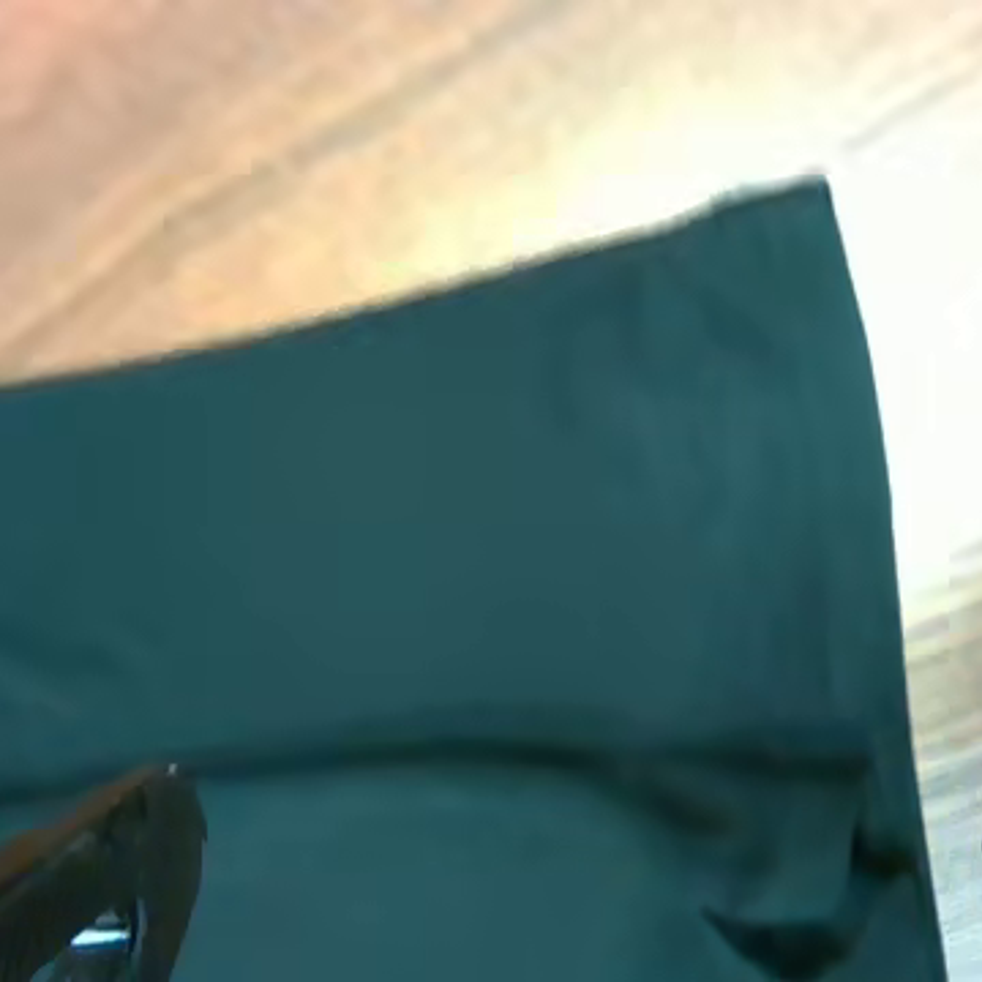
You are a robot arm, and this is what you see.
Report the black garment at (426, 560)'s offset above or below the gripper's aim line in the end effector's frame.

0.078 m down

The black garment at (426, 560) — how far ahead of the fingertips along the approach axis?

approximately 0.194 m

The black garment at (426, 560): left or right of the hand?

left

